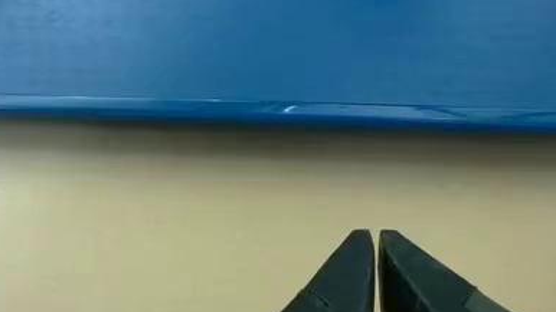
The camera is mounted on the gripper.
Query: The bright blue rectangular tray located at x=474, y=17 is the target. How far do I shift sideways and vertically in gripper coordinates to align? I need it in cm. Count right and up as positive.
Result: (7, 5)
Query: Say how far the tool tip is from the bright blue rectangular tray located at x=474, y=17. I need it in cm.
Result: 20
